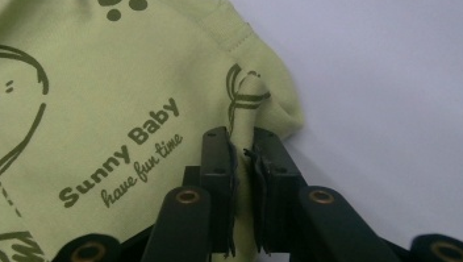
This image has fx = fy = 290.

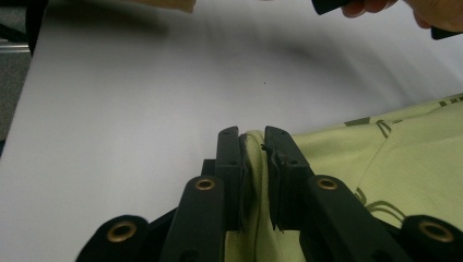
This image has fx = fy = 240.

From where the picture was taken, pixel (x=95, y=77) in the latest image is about 15.5 cm away.
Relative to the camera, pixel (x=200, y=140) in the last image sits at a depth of 13.9 cm.
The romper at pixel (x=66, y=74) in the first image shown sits 9.1 cm from the camera.
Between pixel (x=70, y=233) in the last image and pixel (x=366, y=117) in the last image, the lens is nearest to pixel (x=70, y=233) in the last image.
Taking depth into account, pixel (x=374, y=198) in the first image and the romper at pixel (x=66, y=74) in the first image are 11.7 cm apart.
